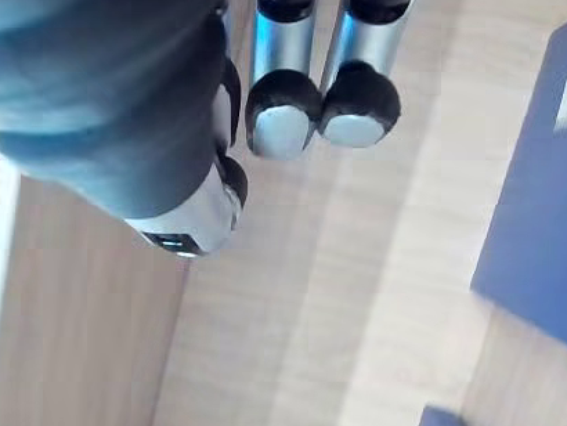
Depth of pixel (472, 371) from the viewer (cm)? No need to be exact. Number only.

50

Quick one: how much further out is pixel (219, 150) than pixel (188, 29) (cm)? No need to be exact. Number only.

4

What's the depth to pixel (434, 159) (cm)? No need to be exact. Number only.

47

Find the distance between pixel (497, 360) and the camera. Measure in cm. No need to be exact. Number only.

47

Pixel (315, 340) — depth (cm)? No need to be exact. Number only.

49

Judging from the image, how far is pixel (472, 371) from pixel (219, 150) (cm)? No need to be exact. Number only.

49

